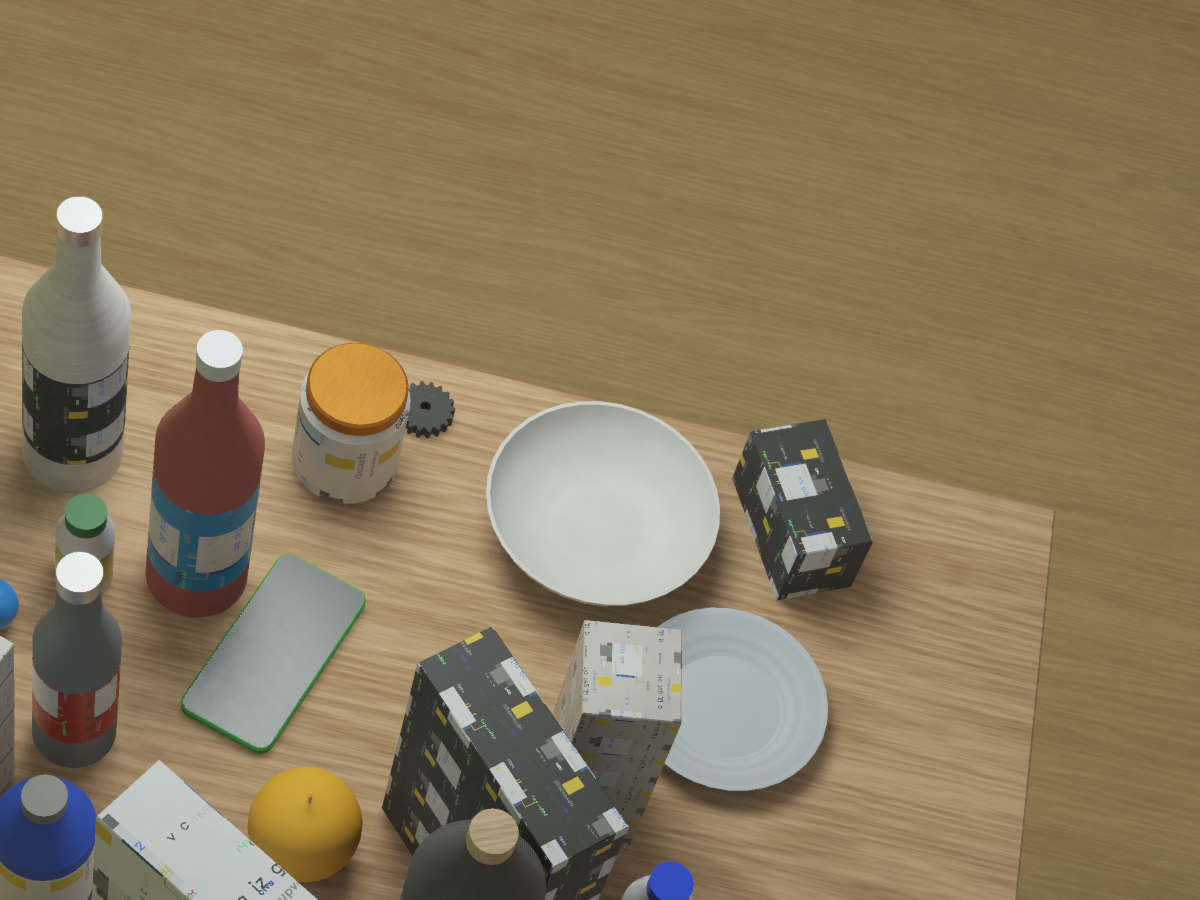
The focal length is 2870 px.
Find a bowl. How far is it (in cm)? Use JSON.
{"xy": [602, 503], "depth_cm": 223.6}
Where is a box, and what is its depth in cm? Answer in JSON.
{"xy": [501, 763], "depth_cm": 185.4}
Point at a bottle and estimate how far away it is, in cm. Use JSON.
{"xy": [46, 841], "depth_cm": 188.7}
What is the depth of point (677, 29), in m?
3.44
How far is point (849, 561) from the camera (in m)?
2.20
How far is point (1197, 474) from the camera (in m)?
3.22
